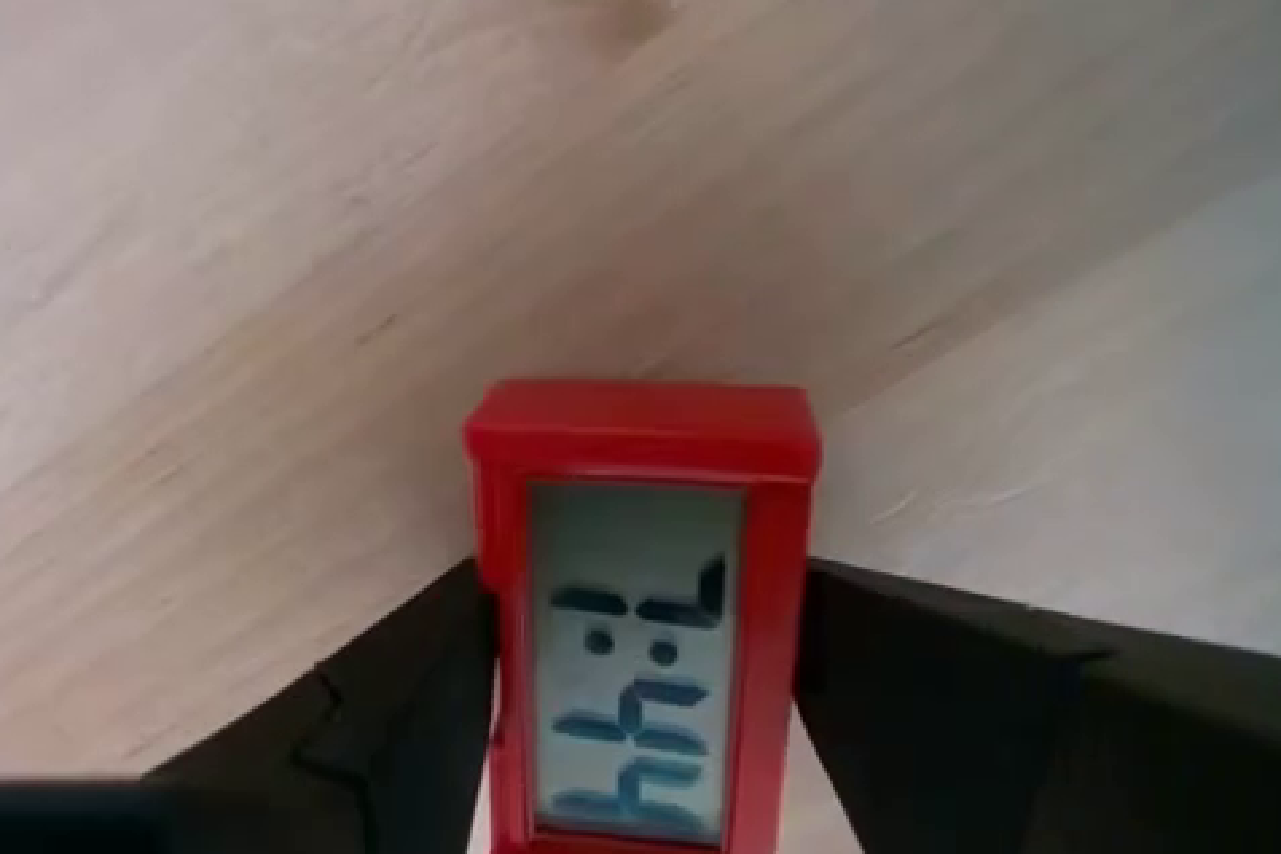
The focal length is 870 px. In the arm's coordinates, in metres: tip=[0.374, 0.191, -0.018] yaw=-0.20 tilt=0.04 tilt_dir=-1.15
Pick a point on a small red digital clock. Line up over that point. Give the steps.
Small red digital clock: pixel (643, 675)
Where the gripper would land: (650, 599)
Error right in the image ≈ -0.002 m
Error up in the image ≈ 0.000 m
Image right, in the arm's axes = (cos(yaw), sin(yaw)) = (cos(-0.20), sin(-0.20)) = (0.980, -0.199)
Image up, in the arm's axes = (-sin(yaw), cos(yaw)) = (0.199, 0.980)
Move = error right · image right + error up · image up = -0.002 · (0.980, -0.199) + 0.000 · (0.199, 0.980) = (-0.002, 0.000) m
Goal = tip + move = (0.374, 0.191) + (-0.002, 0.000) = (0.372, 0.191) m
Distance to move = √((-0.002)² + 0.000²) = 0.002 m
Lined up before moving (within 0.02 m)? 0.002 < 0.02, so yes
